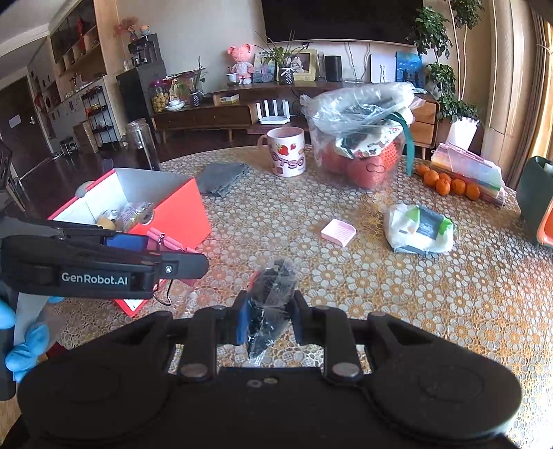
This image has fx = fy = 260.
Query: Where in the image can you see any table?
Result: (431, 310)
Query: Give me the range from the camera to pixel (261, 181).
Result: approximately 55.3 cm
